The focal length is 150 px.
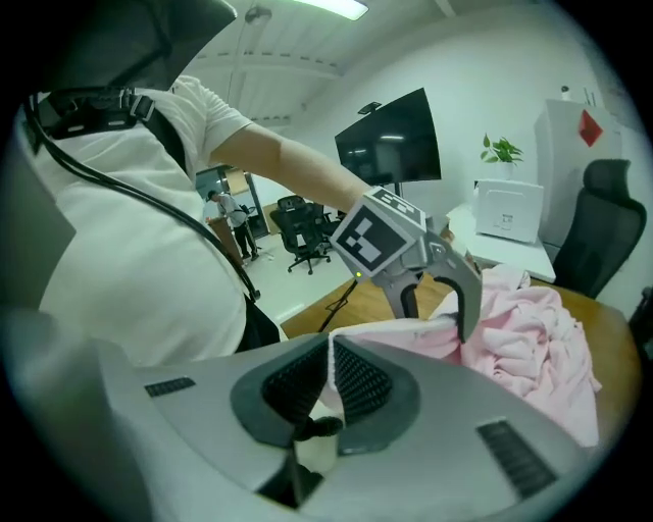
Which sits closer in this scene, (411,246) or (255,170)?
(411,246)

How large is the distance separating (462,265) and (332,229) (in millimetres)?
2364

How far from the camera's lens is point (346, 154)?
1.59m

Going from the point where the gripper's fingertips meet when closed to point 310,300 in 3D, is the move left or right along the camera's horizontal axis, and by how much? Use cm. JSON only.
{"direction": "left", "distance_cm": 21.4}

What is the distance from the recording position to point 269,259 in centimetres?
308.5

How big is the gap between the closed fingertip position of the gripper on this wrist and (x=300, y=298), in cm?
191.6

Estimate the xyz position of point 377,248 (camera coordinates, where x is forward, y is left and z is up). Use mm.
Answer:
(135, -44, 9)

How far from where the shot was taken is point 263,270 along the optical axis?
274.0 cm

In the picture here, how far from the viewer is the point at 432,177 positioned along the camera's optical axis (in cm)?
99.4

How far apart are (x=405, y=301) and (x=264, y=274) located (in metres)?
2.75

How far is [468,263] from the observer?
0.12 meters

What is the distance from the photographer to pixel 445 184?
49.79 inches

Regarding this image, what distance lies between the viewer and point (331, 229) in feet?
7.99

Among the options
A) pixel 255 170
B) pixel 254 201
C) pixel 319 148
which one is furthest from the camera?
pixel 254 201

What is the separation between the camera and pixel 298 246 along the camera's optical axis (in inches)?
80.58

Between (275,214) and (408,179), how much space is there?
145.2cm

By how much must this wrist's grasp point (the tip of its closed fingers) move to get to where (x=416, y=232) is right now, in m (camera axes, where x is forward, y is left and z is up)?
(0.007, -0.078, 0.074)

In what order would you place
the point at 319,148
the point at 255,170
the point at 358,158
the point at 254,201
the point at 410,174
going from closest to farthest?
the point at 255,170 < the point at 410,174 < the point at 358,158 < the point at 319,148 < the point at 254,201

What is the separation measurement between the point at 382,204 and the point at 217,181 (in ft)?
15.51

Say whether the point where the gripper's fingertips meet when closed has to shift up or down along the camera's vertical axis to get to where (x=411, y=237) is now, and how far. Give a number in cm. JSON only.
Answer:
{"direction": "up", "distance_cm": 7.0}

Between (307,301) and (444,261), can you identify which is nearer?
(444,261)

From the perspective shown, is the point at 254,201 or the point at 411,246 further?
the point at 254,201

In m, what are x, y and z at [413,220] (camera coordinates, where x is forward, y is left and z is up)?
(0.116, -0.070, 0.031)

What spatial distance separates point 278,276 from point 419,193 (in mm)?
2358

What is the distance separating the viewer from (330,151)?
229.2cm

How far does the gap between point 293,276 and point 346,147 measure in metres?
1.94

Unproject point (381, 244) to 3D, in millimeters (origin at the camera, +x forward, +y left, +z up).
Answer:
(131, -46, 13)
